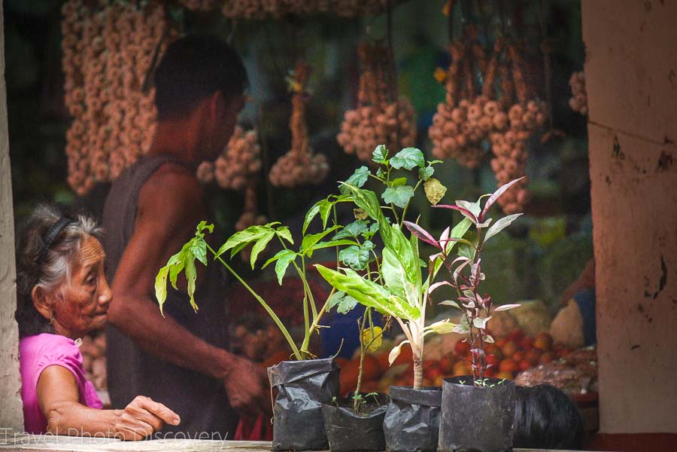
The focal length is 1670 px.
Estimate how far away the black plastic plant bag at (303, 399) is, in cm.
525.8
